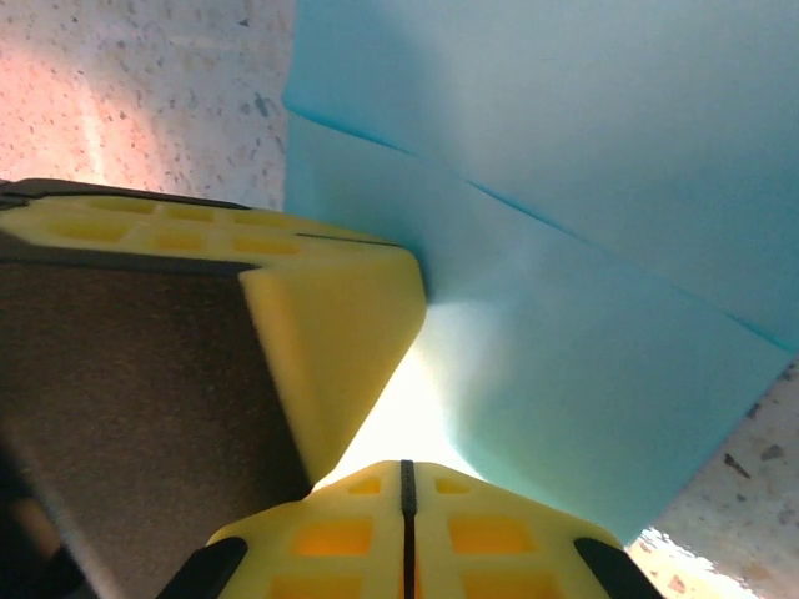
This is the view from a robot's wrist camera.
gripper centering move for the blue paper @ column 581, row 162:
Right: 2.4 cm and up: 6.0 cm.
